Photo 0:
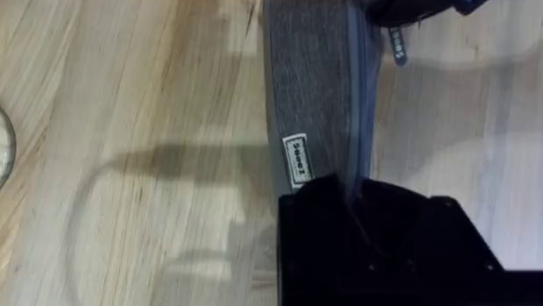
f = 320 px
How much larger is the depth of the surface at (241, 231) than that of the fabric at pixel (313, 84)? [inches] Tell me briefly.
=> 1.5 in, approximately.
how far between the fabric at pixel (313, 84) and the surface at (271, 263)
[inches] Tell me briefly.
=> I get 5.7 in.
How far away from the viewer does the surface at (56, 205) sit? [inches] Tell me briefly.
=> That's 9.7 in.
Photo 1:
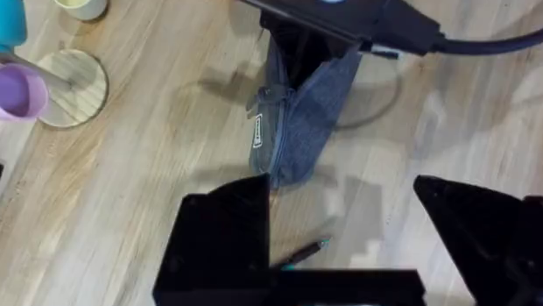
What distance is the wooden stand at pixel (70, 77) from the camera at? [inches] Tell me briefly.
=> Its depth is about 15.8 in.
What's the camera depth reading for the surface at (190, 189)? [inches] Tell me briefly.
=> 15.4 in or so.
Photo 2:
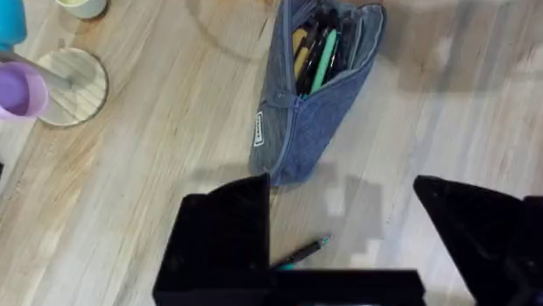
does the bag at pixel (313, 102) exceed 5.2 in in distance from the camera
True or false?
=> true
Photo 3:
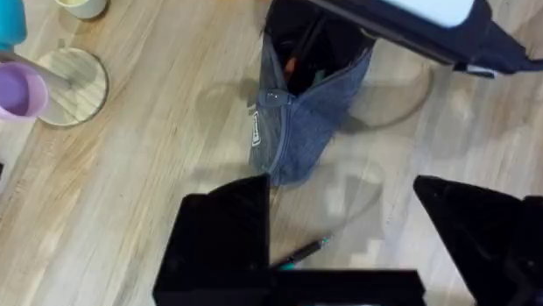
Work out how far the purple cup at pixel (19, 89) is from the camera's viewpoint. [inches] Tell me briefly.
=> Maybe 13.2 in.
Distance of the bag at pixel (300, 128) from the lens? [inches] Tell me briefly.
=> About 13.0 in from the camera.
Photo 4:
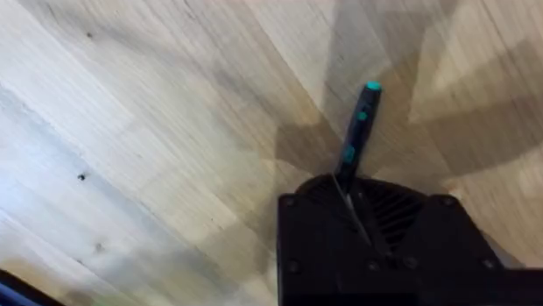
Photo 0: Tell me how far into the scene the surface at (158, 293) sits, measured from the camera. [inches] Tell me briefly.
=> Approximately 9.7 in.
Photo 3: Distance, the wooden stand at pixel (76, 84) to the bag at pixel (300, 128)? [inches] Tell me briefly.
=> 11.4 in
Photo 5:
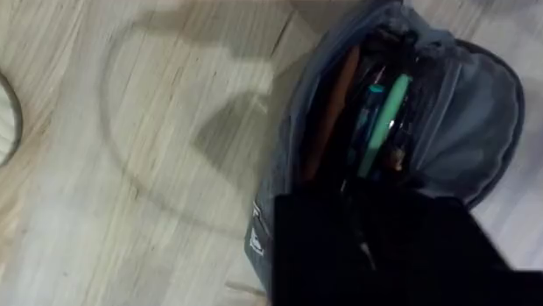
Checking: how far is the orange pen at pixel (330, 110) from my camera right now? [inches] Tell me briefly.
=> The camera is 8.7 in from the orange pen at pixel (330, 110).
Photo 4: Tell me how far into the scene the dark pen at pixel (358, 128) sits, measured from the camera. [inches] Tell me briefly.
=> Estimated at 7.3 in.
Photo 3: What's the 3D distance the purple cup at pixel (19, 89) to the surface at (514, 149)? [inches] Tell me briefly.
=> They're about 22.6 in apart.
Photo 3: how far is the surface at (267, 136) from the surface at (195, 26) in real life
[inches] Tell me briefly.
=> Straight line: 7.6 in.
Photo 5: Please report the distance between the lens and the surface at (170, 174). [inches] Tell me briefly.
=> It's 10.4 in away.
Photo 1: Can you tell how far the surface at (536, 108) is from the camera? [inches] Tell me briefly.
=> About 16.0 in from the camera.
